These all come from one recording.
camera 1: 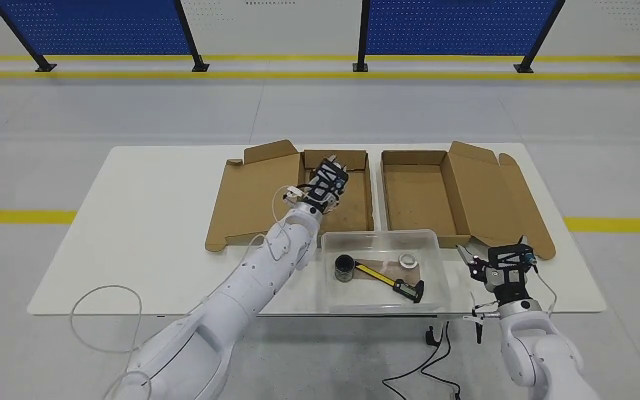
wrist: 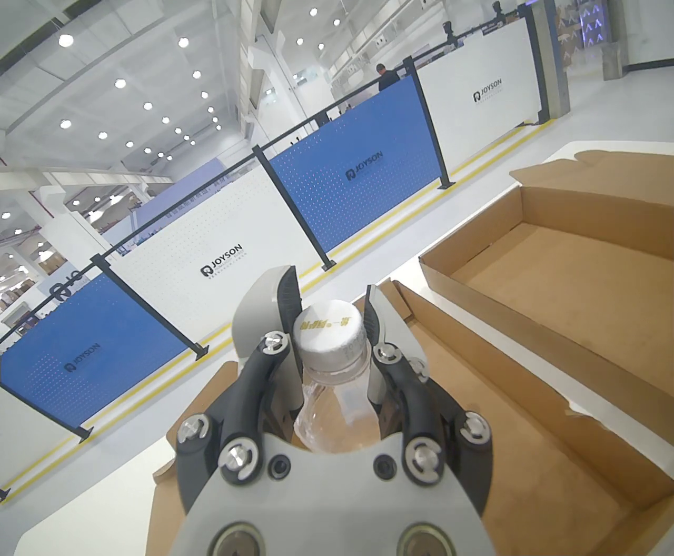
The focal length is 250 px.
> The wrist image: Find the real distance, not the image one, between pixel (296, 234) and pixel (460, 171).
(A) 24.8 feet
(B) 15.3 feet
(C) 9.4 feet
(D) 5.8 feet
D
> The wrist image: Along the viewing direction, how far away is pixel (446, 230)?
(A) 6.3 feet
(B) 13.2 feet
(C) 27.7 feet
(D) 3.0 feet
A
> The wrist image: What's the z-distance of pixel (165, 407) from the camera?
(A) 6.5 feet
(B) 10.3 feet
A
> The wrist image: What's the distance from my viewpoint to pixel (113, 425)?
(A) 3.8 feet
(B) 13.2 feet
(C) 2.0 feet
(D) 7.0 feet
D
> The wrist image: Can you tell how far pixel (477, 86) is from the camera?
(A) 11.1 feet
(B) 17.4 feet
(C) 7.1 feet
C
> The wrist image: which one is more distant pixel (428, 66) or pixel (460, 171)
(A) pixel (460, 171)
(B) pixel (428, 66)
A
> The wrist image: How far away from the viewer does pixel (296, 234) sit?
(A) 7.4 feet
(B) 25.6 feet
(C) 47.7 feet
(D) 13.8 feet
A
